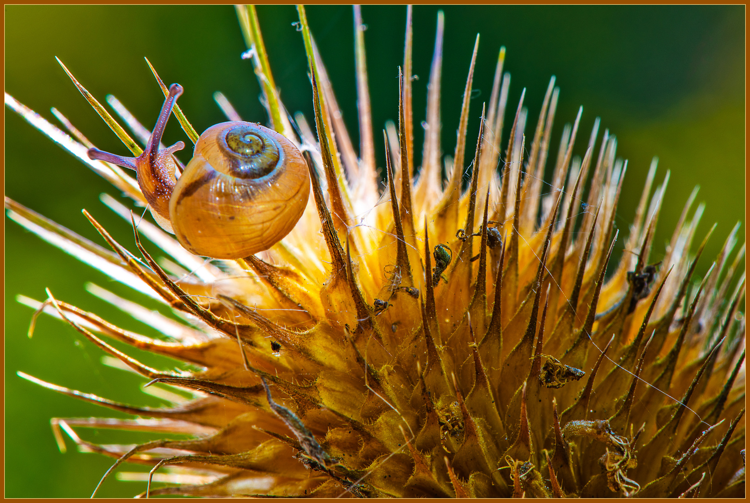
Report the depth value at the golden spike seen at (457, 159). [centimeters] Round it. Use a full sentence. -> The camera is separated from the golden spike seen at (457, 159) by 5 centimeters.
